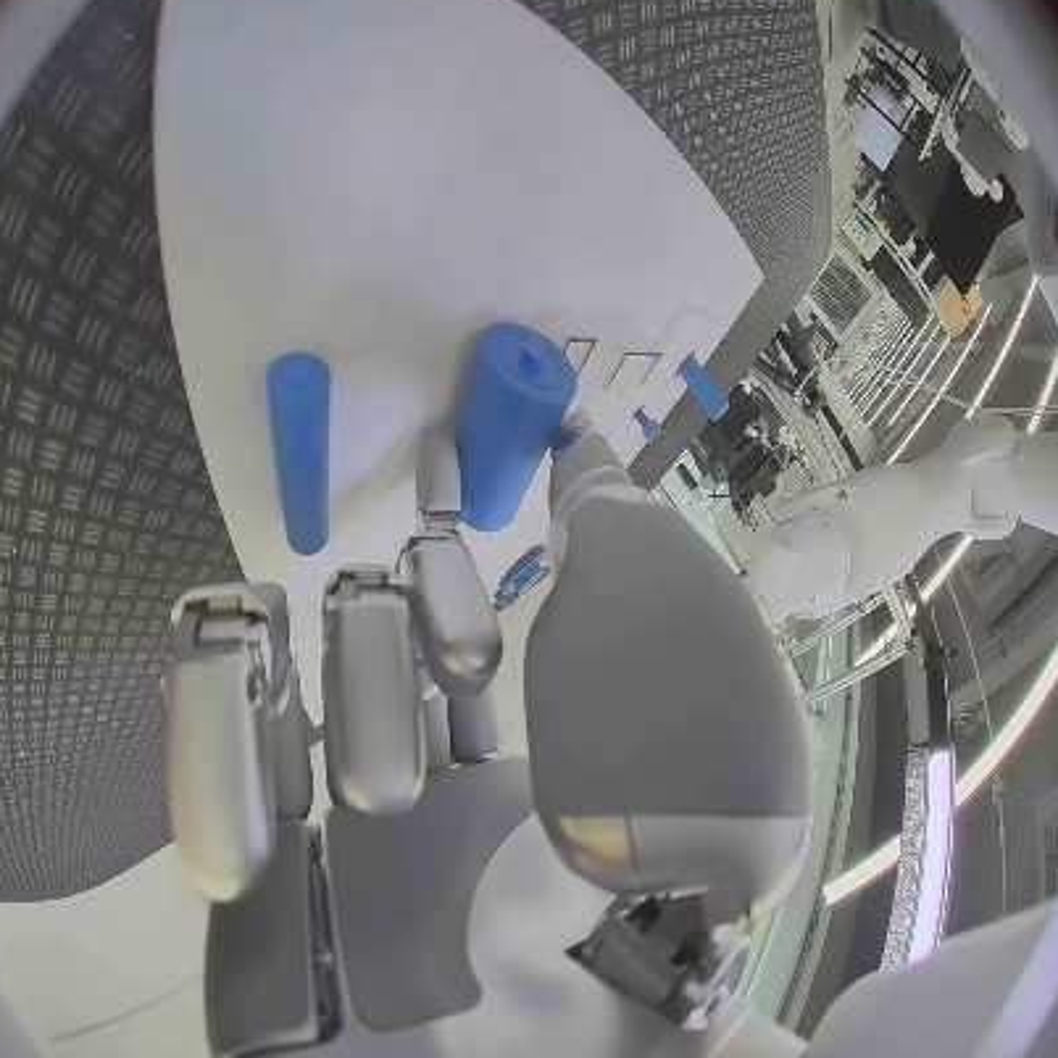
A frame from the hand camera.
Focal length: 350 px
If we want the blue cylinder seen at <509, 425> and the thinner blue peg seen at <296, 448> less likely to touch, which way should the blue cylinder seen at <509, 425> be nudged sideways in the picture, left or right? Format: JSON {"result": "right"}
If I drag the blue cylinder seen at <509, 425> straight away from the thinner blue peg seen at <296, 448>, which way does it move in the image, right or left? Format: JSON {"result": "right"}
